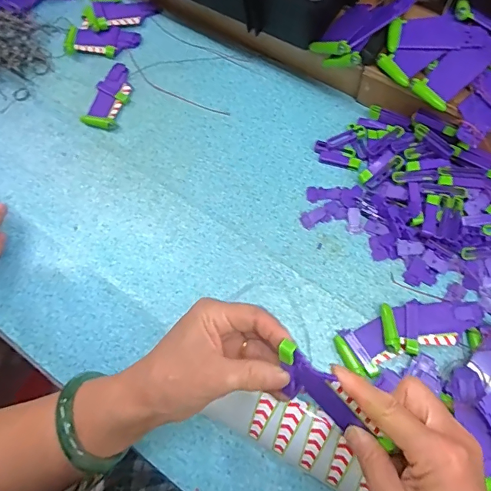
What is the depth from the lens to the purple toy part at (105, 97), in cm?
50.9
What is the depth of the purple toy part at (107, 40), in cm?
53.6
